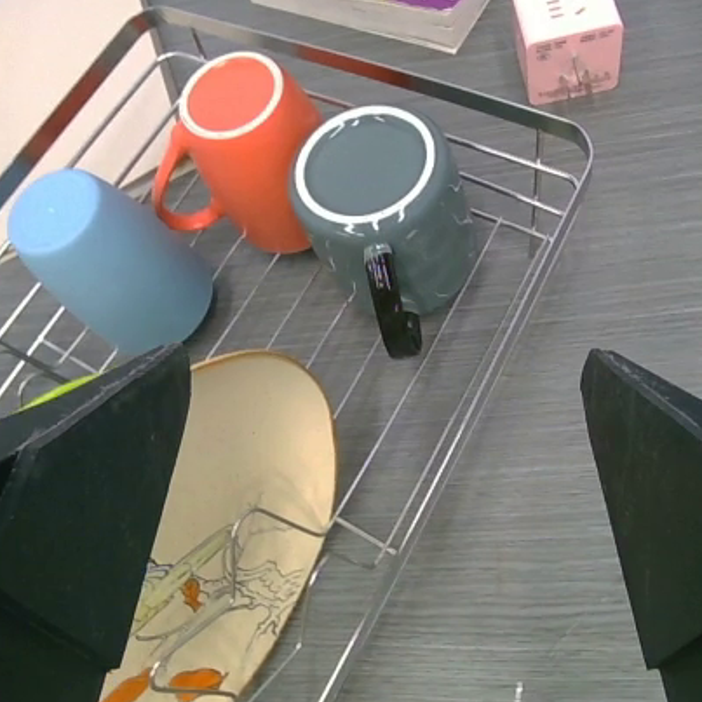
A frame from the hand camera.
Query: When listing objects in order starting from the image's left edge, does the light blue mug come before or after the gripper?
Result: Before.
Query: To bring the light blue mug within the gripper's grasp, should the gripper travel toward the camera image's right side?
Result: No.
